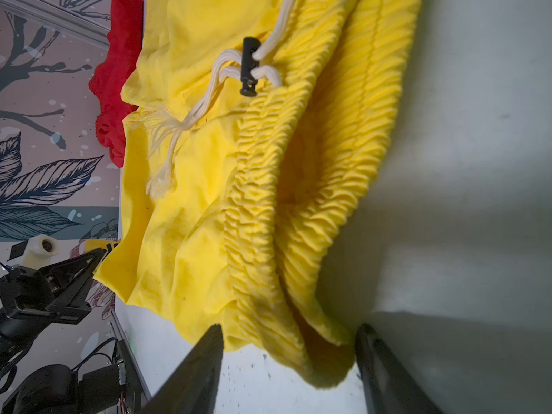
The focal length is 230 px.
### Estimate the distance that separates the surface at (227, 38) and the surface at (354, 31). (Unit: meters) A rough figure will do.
0.11 meters

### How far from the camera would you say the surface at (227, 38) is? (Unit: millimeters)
157 millimeters

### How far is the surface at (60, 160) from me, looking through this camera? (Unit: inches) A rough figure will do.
26 inches

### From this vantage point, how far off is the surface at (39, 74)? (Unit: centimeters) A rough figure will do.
64 centimeters

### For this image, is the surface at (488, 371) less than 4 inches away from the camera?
yes

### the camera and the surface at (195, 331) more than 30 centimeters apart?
no

